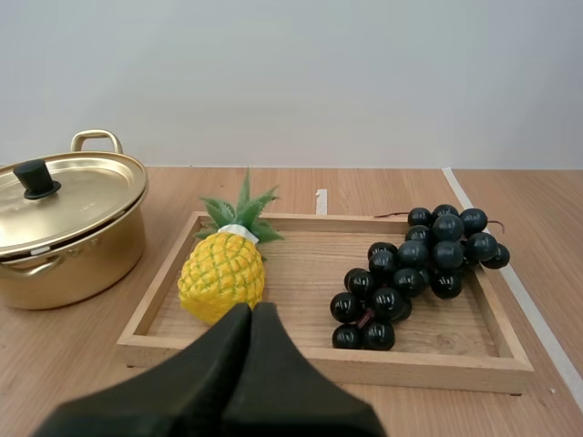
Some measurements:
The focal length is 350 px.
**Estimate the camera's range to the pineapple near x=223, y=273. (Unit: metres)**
Roughly 0.228 metres.

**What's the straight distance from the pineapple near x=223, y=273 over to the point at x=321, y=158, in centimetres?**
Roughly 29.1 centimetres.

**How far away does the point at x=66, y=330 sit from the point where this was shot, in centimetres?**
Roughly 27.3 centimetres.

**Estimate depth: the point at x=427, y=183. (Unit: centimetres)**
Roughly 44.3 centimetres.

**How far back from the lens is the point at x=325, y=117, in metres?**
Roughly 0.447 metres.

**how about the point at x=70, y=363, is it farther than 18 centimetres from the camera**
Yes.

